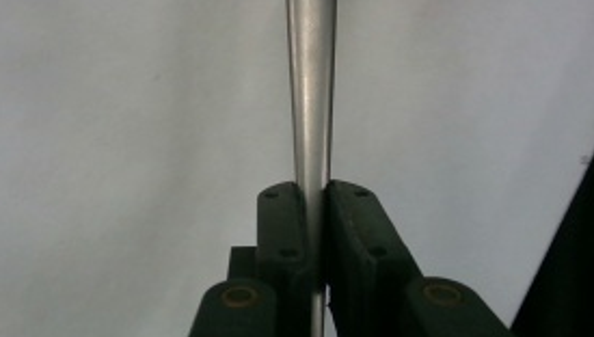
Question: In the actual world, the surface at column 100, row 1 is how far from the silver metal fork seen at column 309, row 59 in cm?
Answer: About 8.8 cm.

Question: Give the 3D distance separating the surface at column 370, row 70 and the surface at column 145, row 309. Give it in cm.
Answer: About 10.4 cm.

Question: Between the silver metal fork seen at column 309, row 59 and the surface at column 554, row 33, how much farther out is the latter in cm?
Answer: About 8.3 cm.

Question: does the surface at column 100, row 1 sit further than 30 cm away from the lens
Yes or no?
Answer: No.

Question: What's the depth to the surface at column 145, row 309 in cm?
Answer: About 13.8 cm.

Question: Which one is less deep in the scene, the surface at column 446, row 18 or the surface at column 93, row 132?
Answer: The surface at column 93, row 132.

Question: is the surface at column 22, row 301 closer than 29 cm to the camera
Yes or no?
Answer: Yes.

